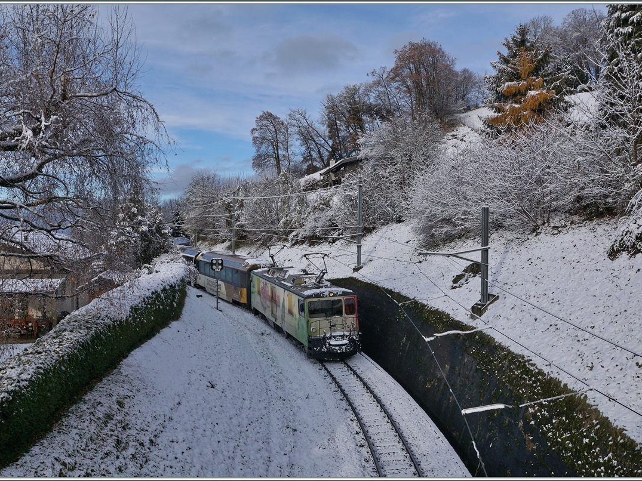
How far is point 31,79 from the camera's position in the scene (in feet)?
16.5

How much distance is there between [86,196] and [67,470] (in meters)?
4.44

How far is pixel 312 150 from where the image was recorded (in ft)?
182

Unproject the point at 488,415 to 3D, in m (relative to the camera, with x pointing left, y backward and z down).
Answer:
(-3.98, -9.66, 4.16)

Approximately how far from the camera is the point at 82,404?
8117 millimetres

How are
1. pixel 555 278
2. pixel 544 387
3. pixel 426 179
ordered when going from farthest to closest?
pixel 426 179
pixel 555 278
pixel 544 387

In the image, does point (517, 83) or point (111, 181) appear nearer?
point (111, 181)

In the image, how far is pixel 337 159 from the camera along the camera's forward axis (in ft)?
173

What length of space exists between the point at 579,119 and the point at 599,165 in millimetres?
4045

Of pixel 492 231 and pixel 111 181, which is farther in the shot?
pixel 492 231

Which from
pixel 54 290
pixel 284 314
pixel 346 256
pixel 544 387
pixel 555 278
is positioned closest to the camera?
pixel 54 290

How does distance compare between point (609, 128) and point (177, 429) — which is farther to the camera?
point (609, 128)

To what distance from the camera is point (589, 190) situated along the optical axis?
41.4 feet

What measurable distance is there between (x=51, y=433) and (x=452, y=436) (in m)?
9.12

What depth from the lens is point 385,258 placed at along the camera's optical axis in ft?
71.0

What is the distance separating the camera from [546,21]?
56.9 meters

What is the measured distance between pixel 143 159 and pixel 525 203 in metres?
13.7

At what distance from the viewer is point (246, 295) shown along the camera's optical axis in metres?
22.4

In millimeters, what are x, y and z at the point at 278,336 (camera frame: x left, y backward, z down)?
(1884, -17873, 4276)

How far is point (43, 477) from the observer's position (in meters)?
5.97

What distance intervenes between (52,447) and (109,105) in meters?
5.57

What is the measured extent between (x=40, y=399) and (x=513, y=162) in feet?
50.6

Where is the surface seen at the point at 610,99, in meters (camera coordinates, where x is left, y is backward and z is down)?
(-8.02, -11.27, -3.92)
